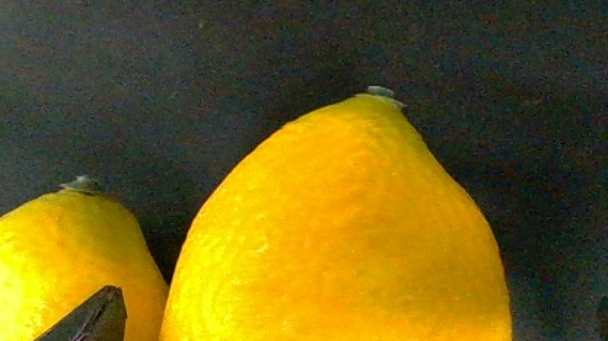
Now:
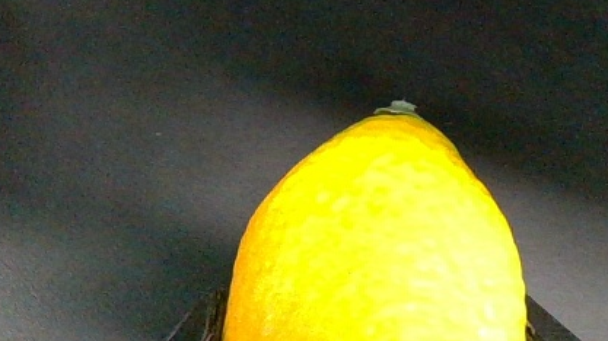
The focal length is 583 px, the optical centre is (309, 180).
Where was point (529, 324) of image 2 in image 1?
on the gripper
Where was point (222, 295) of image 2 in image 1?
on the gripper
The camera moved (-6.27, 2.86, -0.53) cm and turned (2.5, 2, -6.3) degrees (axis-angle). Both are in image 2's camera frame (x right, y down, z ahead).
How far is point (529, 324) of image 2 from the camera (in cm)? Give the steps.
In image 1: it moves with the camera, so can't triangulate
Depth ≈ 8.2 cm
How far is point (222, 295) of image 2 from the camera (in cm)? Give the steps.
In image 1: it moves with the camera, so can't triangulate
Depth ≈ 8.7 cm
